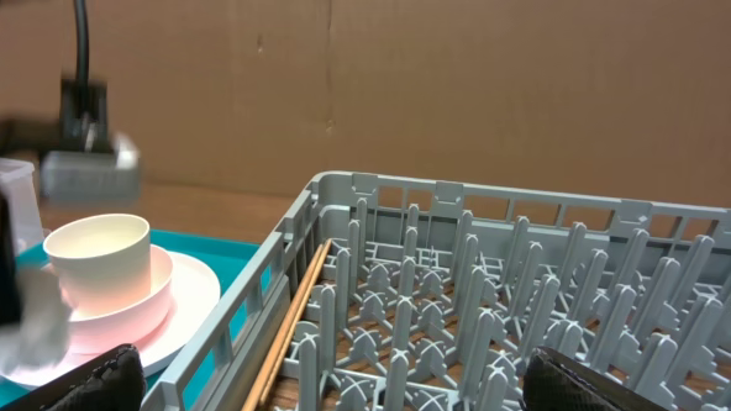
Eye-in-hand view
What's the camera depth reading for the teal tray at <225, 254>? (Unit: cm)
47.9
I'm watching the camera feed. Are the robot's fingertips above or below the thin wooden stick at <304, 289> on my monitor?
below
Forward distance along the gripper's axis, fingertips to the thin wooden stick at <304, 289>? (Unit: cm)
23.7
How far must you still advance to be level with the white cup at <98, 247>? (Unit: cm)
21.6
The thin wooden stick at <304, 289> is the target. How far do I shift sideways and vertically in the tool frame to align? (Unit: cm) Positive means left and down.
[2.7, 13.9]
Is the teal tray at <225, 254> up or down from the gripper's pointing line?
down
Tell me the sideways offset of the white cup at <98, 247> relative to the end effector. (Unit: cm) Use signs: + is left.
19.4
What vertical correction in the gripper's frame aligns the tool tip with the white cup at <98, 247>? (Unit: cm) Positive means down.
8.5
